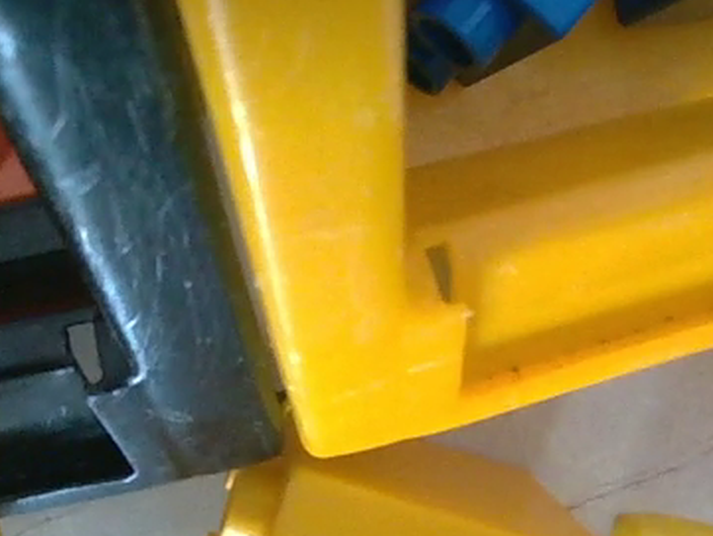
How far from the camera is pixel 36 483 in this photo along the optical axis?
7.5cm

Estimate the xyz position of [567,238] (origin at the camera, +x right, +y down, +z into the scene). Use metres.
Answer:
(0.017, -0.002, 0.063)

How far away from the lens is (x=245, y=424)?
0.07 meters

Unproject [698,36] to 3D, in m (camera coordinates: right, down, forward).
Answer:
(0.046, -0.031, 0.107)

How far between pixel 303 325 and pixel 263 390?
0.01 metres

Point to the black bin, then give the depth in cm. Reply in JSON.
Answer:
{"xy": [54, 84], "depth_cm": 3.6}

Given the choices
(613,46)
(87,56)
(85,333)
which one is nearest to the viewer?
(87,56)

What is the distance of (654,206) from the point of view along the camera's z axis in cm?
6.5

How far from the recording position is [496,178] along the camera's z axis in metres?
0.07

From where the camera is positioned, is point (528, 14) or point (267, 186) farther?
point (528, 14)

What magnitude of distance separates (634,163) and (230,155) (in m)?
0.04

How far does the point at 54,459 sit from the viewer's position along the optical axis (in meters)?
0.07

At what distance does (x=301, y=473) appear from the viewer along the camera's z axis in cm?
8.0

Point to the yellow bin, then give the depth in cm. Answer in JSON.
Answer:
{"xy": [271, 84], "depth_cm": 3.8}

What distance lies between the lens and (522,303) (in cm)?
6.7

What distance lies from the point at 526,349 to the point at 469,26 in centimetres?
3.1

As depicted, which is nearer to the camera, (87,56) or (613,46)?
(87,56)

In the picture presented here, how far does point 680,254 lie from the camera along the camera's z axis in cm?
6.9

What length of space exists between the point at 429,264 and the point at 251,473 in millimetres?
36
